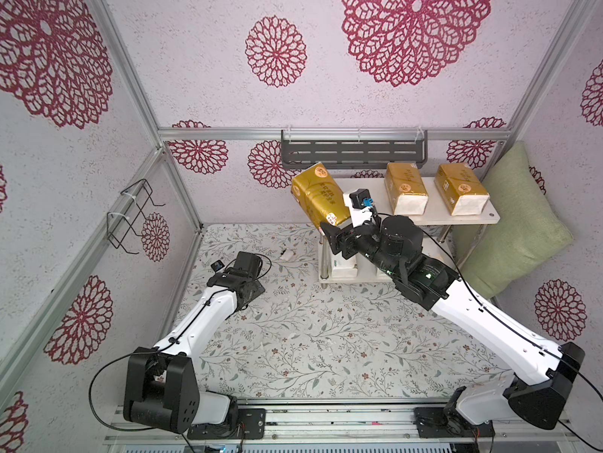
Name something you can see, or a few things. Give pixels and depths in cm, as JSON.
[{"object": "gold tissue pack", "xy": [463, 193], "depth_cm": 72.2}, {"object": "metal base rail", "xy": [374, 426], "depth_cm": 76.6}, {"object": "green pillow", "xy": [530, 229], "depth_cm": 74.1}]
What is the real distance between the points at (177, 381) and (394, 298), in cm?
76.8
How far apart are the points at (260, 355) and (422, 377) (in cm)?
49.7
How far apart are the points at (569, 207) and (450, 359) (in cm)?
53.9
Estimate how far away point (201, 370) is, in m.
0.851
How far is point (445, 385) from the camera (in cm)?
82.3
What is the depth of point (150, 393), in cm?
44.1
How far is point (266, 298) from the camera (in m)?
1.004
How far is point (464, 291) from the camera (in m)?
0.471
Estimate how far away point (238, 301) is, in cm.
61.2
